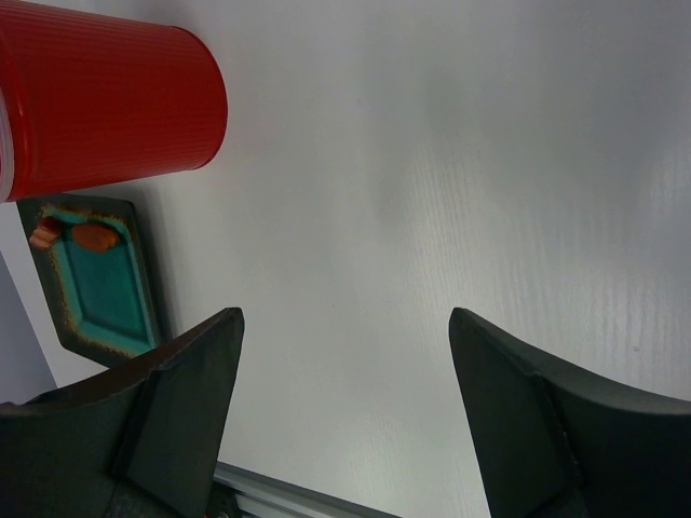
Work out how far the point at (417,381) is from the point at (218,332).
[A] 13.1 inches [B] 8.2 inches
B
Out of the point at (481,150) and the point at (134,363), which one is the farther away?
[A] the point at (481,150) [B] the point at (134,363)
A
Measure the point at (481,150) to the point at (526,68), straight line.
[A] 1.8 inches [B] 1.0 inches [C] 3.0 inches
A
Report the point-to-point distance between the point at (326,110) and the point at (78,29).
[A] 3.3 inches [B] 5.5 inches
B
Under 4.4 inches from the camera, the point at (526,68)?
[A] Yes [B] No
B
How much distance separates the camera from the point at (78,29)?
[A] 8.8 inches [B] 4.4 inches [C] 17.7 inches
A
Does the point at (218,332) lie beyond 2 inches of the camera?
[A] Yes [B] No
A
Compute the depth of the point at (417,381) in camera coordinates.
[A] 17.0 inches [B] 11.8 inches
B
